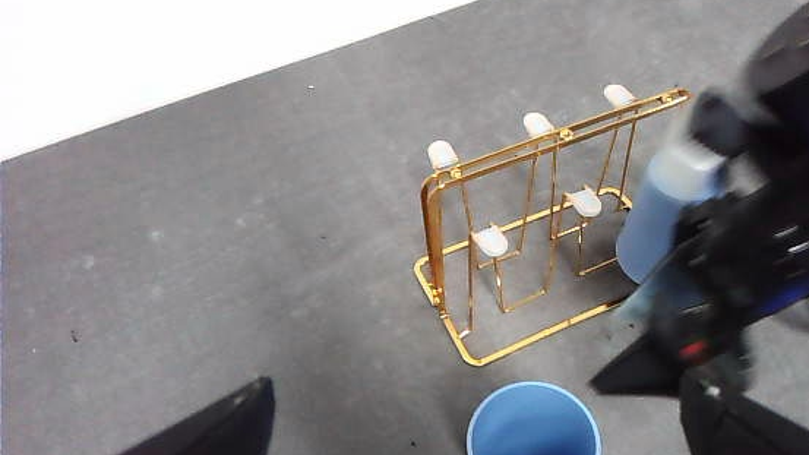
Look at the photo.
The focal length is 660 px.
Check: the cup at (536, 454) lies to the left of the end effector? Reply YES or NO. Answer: NO.
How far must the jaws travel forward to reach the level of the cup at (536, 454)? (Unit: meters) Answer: Still 0.303 meters.
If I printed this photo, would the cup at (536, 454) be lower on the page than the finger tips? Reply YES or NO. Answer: YES.
